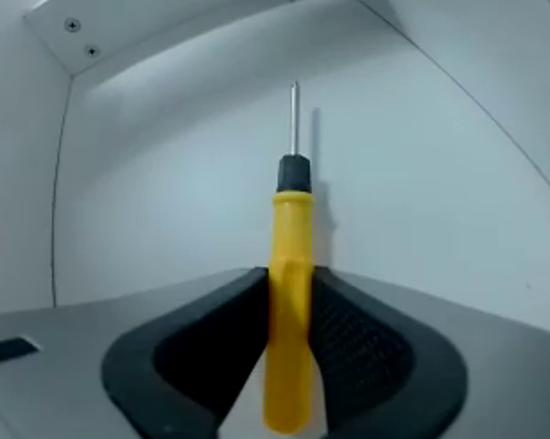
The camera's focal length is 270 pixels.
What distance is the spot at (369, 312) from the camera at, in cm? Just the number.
7.9

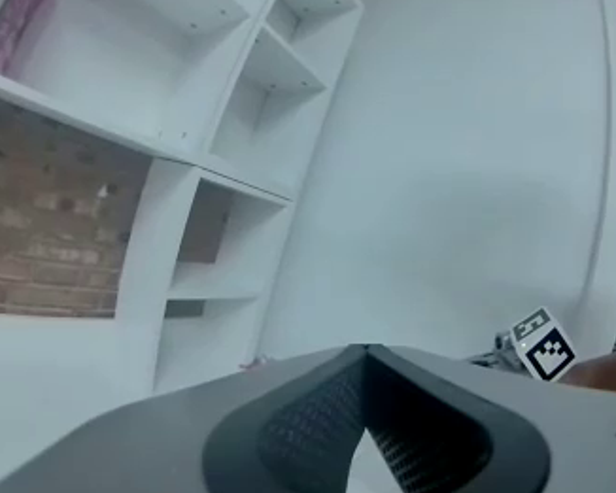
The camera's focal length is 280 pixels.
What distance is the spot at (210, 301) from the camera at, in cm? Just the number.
89.7

